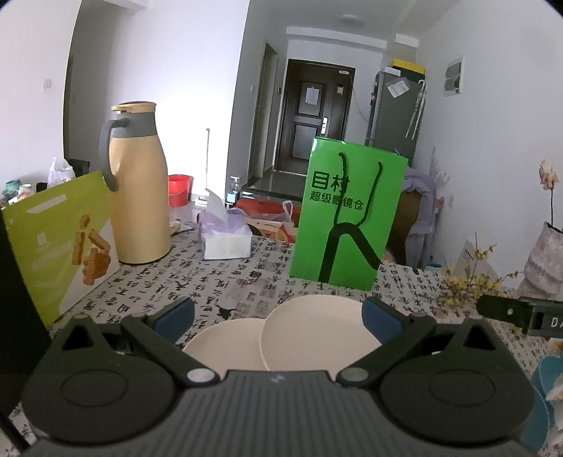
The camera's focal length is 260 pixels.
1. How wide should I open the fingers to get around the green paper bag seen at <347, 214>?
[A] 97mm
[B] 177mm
B
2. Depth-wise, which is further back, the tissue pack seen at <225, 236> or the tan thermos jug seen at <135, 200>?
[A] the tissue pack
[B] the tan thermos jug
A
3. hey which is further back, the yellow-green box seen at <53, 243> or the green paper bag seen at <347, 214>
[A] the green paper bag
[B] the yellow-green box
A
